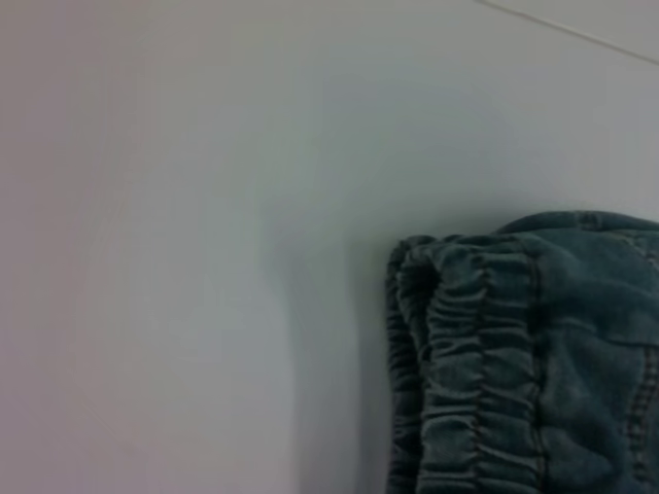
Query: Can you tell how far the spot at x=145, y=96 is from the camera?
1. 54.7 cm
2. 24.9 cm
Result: 2.
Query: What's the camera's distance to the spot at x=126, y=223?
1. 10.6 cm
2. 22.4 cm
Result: 2.
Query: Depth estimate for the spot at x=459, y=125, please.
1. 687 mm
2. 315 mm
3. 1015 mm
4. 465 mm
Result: 2.
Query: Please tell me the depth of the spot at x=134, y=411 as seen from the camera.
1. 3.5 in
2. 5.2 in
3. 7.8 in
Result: 3.
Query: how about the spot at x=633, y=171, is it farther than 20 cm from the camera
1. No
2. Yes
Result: 2.
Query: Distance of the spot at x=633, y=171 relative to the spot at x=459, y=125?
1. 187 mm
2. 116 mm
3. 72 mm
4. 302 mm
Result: 2.
